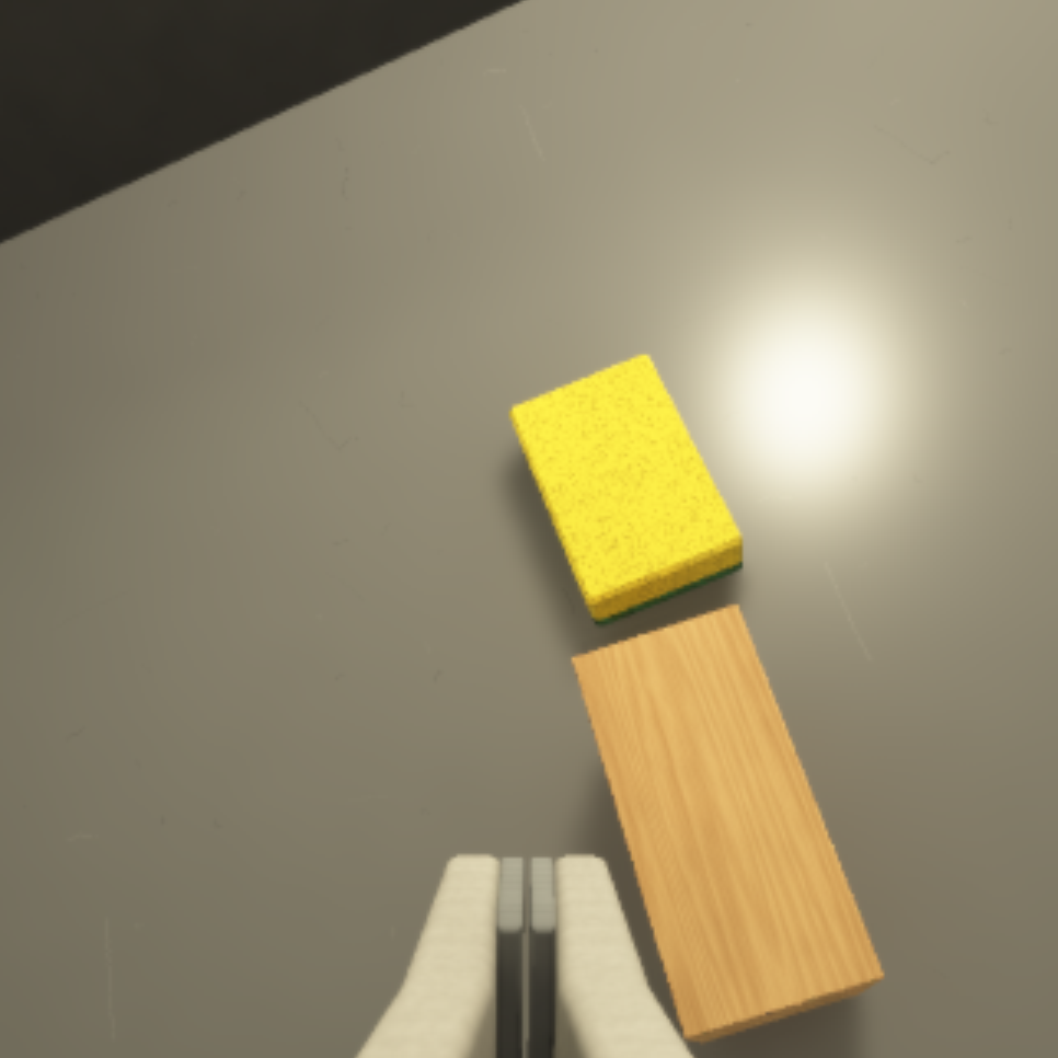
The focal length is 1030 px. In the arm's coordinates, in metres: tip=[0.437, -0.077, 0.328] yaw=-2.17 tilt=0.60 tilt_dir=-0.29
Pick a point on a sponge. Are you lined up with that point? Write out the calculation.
Sponge: pixel (625, 491)
Going straight down, the gripper lands at: (686, 1022)
Error right in the picture ~ -0.011 m
Error up in the picture ~ 0.188 m
Picture right, in the arm's axes = (cos(yaw), sin(yaw)) = (cos(-2.17), sin(-2.17)) = (-0.564, -0.826)
Picture up, in the arm's axes = (-sin(yaw), cos(yaw)) = (0.826, -0.564)
Move = error right * picture right + error up * picture up = -0.011 * (-0.564, -0.826) + 0.188 * (0.826, -0.564) = (0.161, -0.097) m
New position = tip + move = (0.437, -0.077) + (0.161, -0.097) = (0.598, -0.174) m
Length of the move = sqrt(0.161**2 + (-0.097)**2) = 0.188 m
Lined up (within 0.02 m)? 0.188 >= 0.02, so no
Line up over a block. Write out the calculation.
Block: pixel (724, 829)
Going straight down, the gripper lands at: (686, 1022)
Error right in the picture ~ 0.019 m
Error up in the picture ~ 0.046 m
Picture right, in the arm's axes = (cos(yaw), sin(yaw)) = (cos(-2.17), sin(-2.17)) = (-0.564, -0.826)
Picture up, in the arm's axes = (-sin(yaw), cos(yaw)) = (0.826, -0.564)
Move = error right * picture right + error up * picture up = 0.019 * (-0.564, -0.826) + 0.046 * (0.826, -0.564) = (0.027, -0.042) m
New position = tip + move = (0.437, -0.077) + (0.027, -0.042) = (0.464, -0.119) m
Length of the move = sqrt(0.027**2 + (-0.042)**2) = 0.050 m
Lined up already (within 0.02 m)? 0.050 >= 0.02, so no
